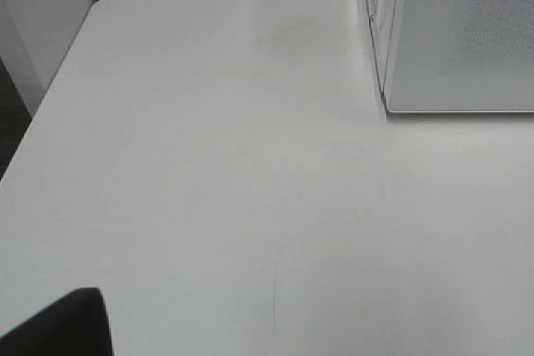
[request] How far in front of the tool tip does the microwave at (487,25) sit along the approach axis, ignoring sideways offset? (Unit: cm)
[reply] 37.2cm
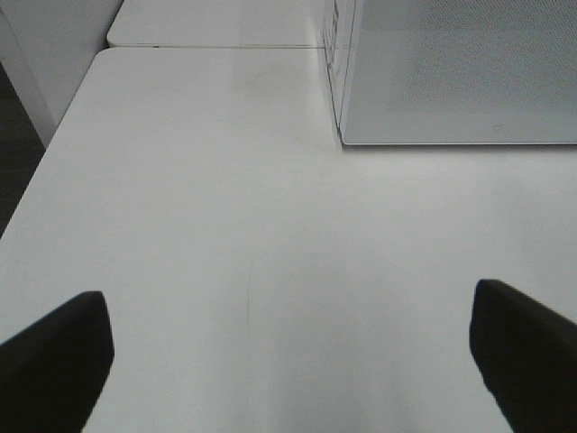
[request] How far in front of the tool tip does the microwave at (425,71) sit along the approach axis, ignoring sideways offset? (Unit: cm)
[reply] 37.2cm
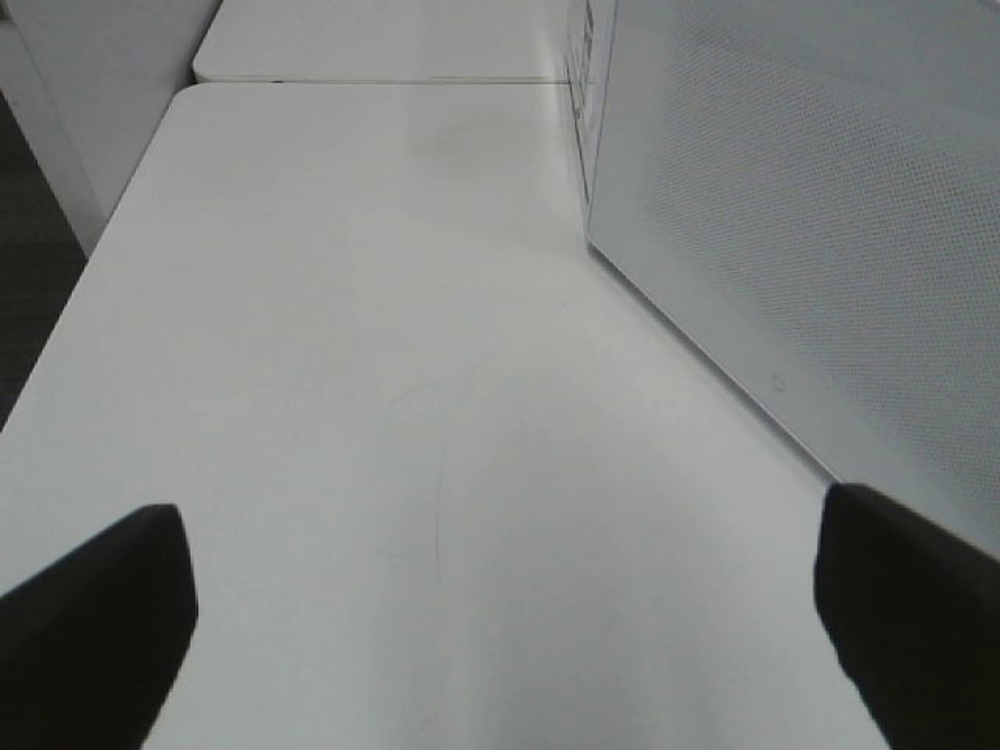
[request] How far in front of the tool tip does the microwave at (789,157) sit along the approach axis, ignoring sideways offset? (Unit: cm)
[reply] 25.7cm
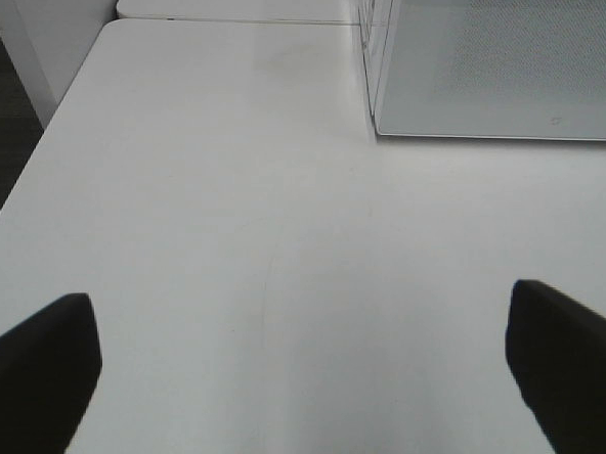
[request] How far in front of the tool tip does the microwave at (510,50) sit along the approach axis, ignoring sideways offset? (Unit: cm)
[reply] 35.8cm
